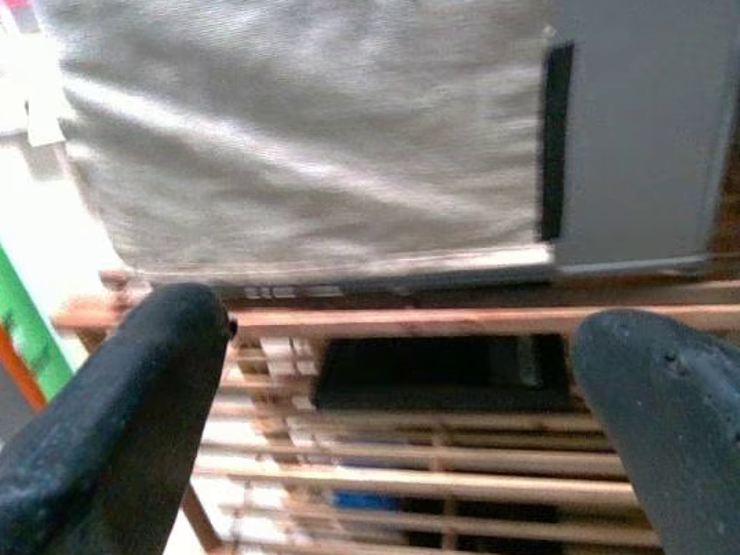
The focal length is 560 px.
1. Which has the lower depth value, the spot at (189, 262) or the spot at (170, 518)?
The spot at (170, 518)
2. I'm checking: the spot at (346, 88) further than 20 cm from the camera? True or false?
True
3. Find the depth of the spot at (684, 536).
7.5 cm
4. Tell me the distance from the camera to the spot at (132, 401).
6.5 cm
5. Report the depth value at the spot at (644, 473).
8.3 cm
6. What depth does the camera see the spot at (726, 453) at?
6.5 cm
